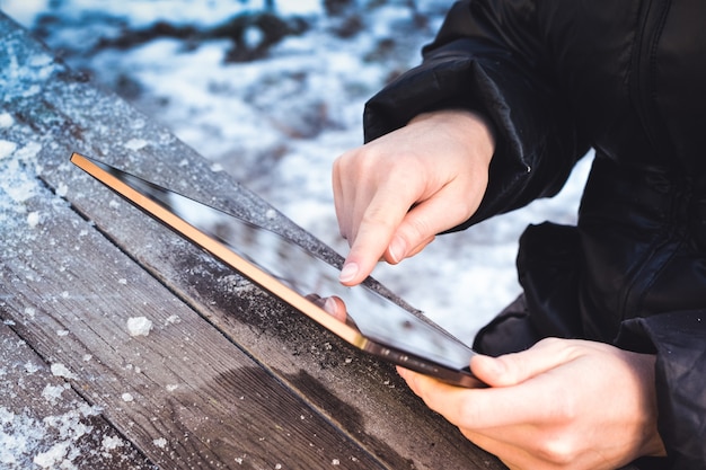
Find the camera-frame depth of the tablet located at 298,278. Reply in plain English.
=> About 0.624m.
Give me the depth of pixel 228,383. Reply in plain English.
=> I'd estimate 0.687m.
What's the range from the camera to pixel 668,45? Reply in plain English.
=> Approximately 0.774m.
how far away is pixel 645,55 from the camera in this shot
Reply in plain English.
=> I'd estimate 0.786m.
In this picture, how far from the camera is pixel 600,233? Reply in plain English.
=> 0.852m or so.
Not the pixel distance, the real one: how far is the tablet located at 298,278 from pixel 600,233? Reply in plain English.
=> Roughly 0.315m in a straight line.
